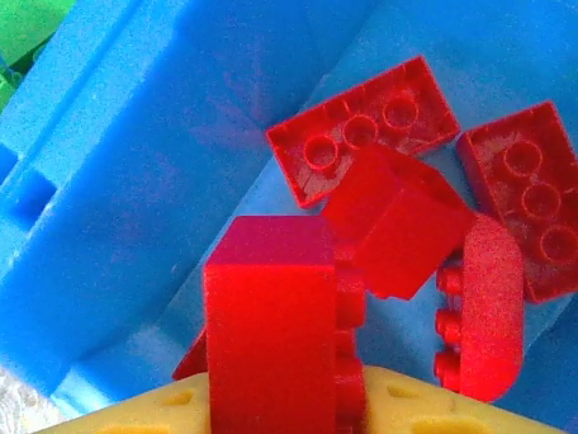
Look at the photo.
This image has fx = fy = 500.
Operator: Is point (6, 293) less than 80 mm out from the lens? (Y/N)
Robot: N.
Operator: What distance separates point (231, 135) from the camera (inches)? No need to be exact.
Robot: 6 in.
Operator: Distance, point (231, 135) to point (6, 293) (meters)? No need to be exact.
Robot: 0.08 m.
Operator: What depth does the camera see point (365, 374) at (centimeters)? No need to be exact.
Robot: 9 cm.
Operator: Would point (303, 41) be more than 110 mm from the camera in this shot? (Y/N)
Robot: Y.
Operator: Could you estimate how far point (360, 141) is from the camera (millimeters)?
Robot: 182 mm.
